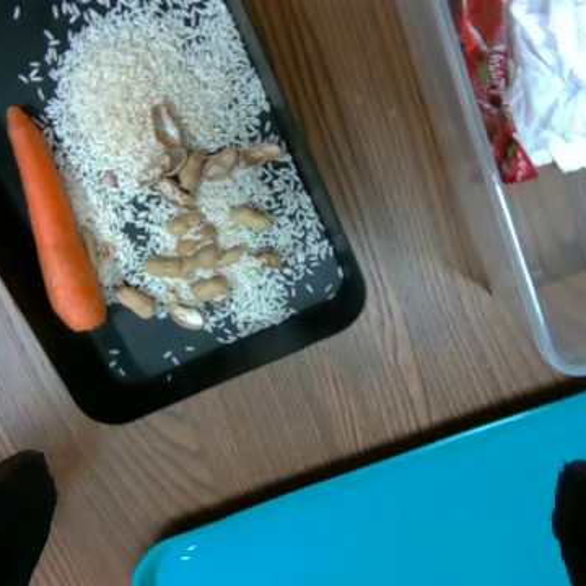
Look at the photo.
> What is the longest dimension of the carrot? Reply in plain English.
I'd put the carrot at 13.5 cm.
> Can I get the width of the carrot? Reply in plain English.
Something like 2.4 cm.
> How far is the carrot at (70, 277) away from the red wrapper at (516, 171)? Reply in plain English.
~25.5 cm
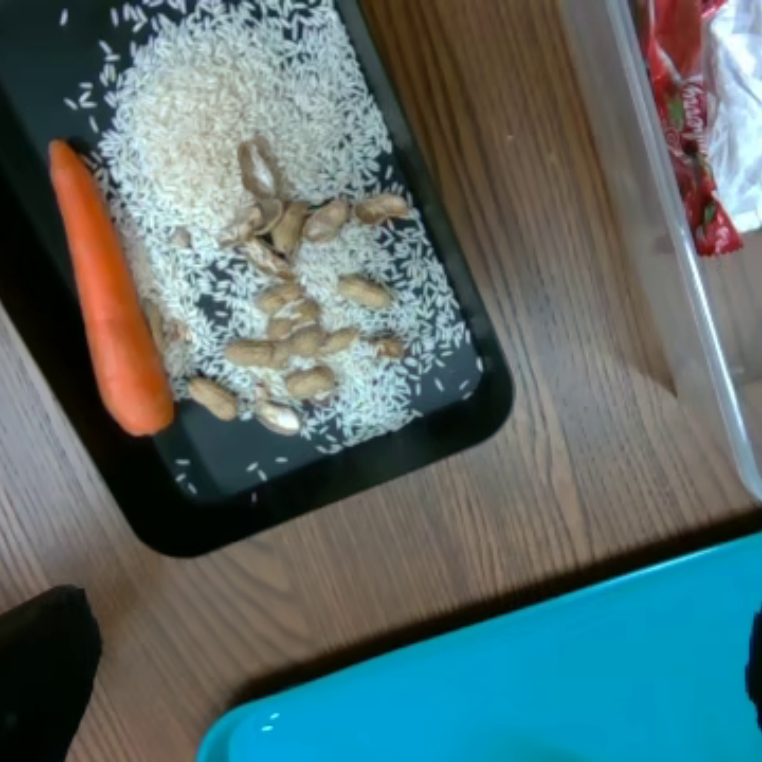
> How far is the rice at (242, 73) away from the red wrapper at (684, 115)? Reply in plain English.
~18.6 cm
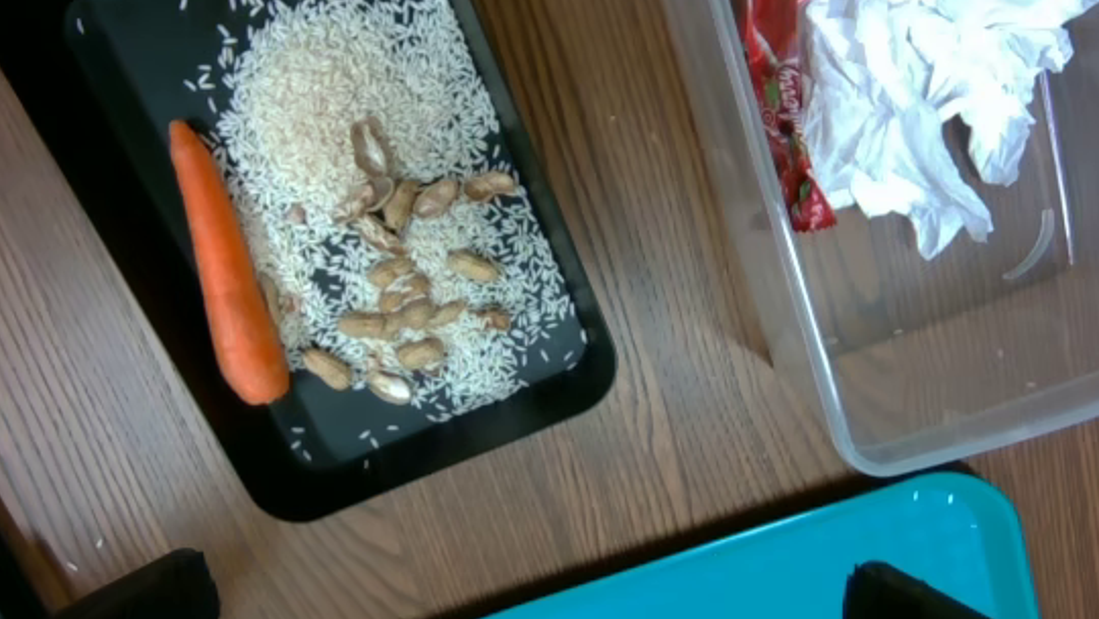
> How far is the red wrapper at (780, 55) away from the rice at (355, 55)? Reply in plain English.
~18.4 cm
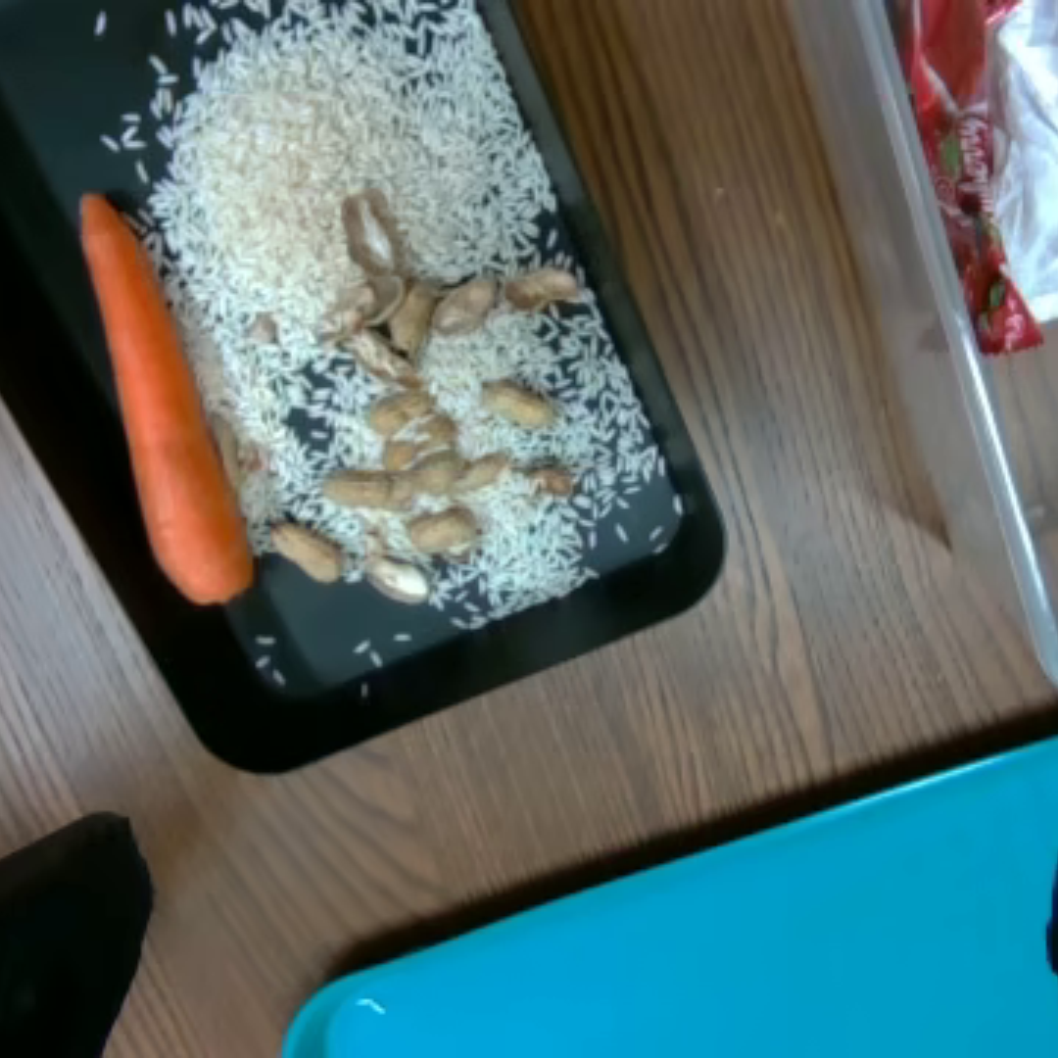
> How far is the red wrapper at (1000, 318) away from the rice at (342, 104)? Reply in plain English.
~21.1 cm
